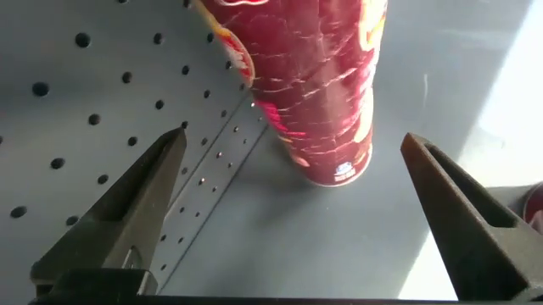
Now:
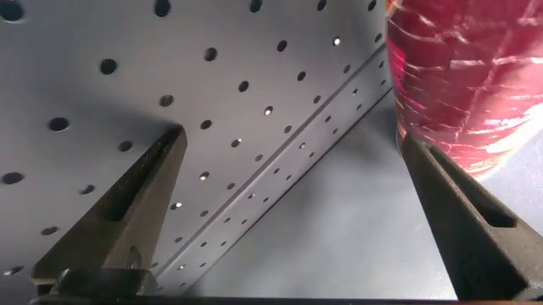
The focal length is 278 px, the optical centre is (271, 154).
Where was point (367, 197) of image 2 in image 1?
[270, 213]
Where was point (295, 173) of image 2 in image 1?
[205, 208]
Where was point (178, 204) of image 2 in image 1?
hidden
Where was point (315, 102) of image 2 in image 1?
[203, 143]
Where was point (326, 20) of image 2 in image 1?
[191, 81]
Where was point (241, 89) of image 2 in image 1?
[132, 142]
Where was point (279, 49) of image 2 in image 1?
[158, 106]
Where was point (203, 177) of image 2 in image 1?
hidden
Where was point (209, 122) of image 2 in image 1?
[107, 174]
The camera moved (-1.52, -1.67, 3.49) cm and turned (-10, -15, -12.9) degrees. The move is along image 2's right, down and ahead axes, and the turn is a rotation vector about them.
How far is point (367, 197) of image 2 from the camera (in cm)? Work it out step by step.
In image 1: (270, 213)
Lens distortion: small
Corrected for the turn = (270, 213) rotated by (10, 15, 12.9) degrees = (335, 171)
Shift in x = 335 - 367 = -32 px
Pixels from centre = 335 - 271 = 64 px
Depth = (focal length × move right - pixels from centre × move ahead) / shift = (278 × (-1.52) - 64 × 3.49) / (-32) = (-422.56 - 223.36) / (-32) = -645.92 / (-32) = 20.2 cm
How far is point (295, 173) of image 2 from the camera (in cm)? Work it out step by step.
In image 1: (205, 208)
Lens distortion: small
Corrected for the turn = (205, 208) rotated by (10, 15, 12.9) degrees = (274, 151)
Shift in y = 151 - 173 = -22 px
Pixels from centre = 151 - 154 = -3 px
Depth = (focal length × move down - pixels from centre × move ahead) / shift = (278 × (-1.67) - (-3) × 3.49) / (-22) = (-464.26 - (-10.47)) / (-22) = -453.79 / (-22) = 20.6 cm
